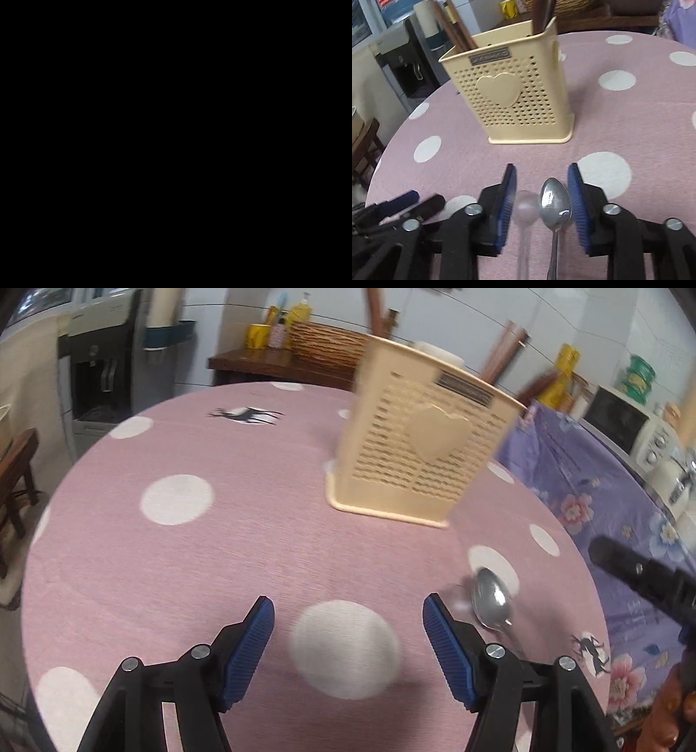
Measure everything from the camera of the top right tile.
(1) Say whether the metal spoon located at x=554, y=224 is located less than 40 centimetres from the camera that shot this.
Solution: yes
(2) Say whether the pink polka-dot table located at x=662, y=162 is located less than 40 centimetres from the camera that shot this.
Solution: yes
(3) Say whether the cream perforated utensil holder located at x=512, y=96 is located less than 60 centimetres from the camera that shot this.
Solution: yes
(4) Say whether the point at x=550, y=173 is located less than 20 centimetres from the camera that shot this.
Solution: no
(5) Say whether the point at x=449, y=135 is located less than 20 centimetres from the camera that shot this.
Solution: no
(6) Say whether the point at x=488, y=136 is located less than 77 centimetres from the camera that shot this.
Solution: yes
